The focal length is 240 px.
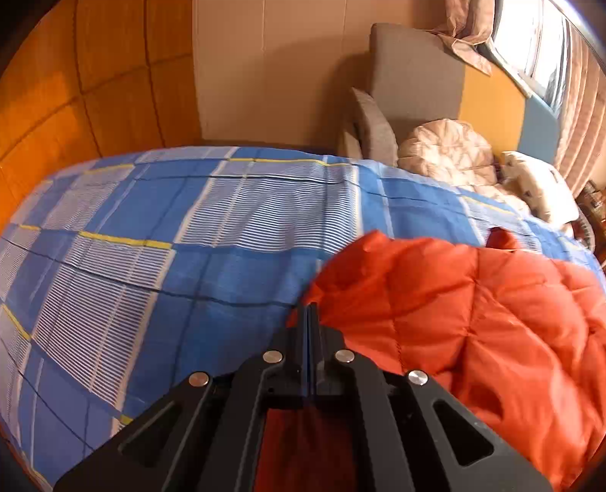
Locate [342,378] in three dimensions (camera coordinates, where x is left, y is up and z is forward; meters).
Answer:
(-0.013, -0.044, 0.069)

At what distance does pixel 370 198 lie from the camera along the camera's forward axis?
0.818 ft

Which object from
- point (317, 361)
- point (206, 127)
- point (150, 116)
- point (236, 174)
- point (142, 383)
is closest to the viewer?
point (317, 361)

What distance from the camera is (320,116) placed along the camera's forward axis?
110.0cm

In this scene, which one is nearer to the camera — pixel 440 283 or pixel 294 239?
pixel 440 283

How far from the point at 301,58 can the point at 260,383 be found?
1.270 m

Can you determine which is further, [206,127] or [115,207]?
[206,127]

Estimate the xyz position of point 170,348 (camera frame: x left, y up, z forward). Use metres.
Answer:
(0.090, -0.069, 0.130)

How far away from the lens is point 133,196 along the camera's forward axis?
229 millimetres

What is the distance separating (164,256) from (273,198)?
118 millimetres

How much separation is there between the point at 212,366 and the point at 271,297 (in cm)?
6.3

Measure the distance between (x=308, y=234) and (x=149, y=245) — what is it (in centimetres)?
14.7

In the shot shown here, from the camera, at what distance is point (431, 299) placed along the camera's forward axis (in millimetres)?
133

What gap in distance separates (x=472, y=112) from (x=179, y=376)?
113.7 cm

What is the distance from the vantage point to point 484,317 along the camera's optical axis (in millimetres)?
122

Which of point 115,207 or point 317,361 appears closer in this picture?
point 317,361

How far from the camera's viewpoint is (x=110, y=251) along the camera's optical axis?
176mm

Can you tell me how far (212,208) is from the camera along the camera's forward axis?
0.217 m

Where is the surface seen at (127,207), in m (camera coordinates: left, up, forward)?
(0.204, 0.047, 0.217)

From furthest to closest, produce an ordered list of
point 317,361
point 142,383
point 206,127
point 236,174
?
point 206,127
point 236,174
point 142,383
point 317,361

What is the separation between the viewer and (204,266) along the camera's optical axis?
175mm

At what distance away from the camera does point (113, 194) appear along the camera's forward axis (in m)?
0.232

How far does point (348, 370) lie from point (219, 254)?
0.475 feet
